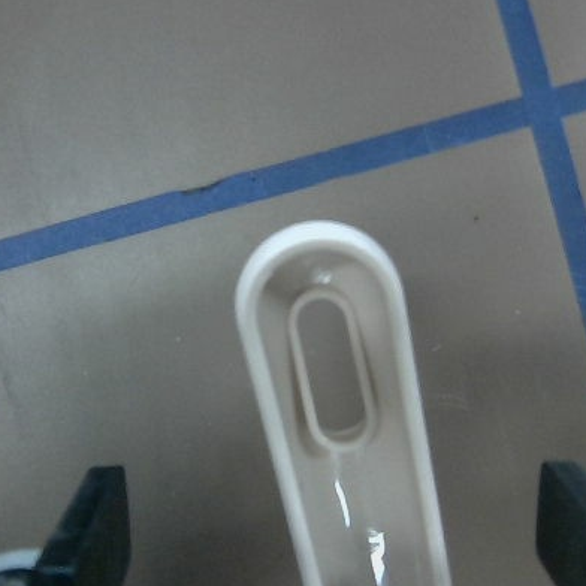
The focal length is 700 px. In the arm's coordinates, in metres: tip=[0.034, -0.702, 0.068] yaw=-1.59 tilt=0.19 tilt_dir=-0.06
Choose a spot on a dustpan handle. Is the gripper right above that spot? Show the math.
Dustpan handle: pixel (338, 395)
Where the gripper would land: (321, 418)
Error right in the image ≈ 0.006 m
Error up in the image ≈ 0.007 m
Image right, in the arm's axes = (cos(yaw), sin(yaw)) = (cos(-1.59), sin(-1.59)) = (-0.019, -1.000)
Image up, in the arm's axes = (-sin(yaw), cos(yaw)) = (1.000, -0.019)
Move = error right * image right + error up * image up = 0.006 * (-0.019, -1.000) + 0.007 * (1.000, -0.019) = (0.007, -0.006) m
New position = tip + move = (0.034, -0.702) + (0.007, -0.006) = (0.041, -0.708) m
Distance to move = sqrt(0.007^2 + (-0.006)^2) = 0.009 m
Lined up (within 0.02 m)? 0.009 < 0.02, so yes
